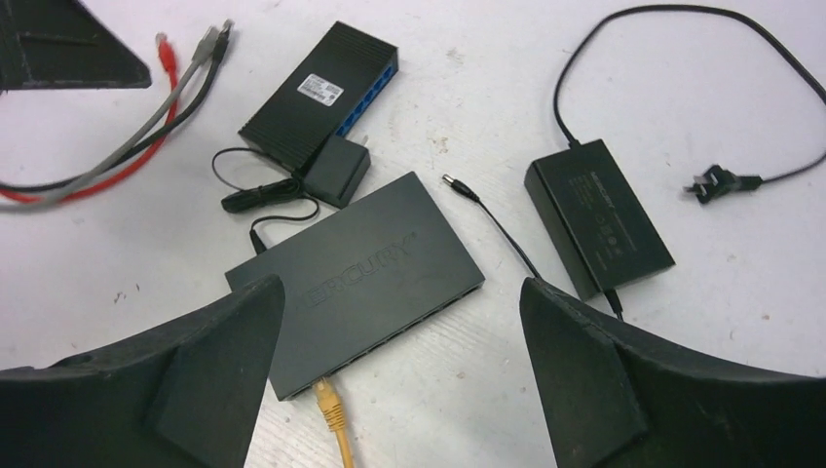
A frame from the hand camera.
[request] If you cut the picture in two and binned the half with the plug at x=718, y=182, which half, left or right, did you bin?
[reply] right
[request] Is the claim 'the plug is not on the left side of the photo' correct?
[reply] yes
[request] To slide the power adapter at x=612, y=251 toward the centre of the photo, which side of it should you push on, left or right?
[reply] right
